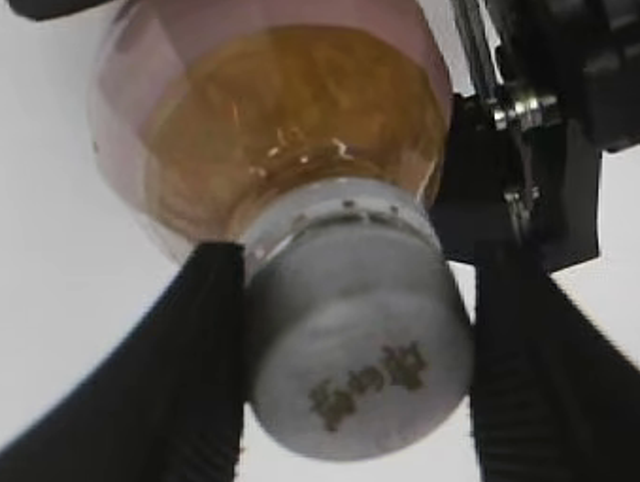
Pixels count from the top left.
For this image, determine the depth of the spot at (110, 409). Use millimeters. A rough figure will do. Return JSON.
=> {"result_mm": 85}
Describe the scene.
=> A clear bottle holding amber liquid is seen with its silver-grey cap toward the camera, between two black gripper fingers. The end of the cap has gold-brown markings. Black mechanical parts with metal fittings are visible at the upper right, against a pale background.
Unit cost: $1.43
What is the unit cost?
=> $1.43
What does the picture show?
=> It shows a bottle of amber liquid with a grey cap positioned between black gripper fingers.
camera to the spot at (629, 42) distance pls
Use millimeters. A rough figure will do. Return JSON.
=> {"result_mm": 138}
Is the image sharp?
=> No, it looks somewhat soft and blurry.
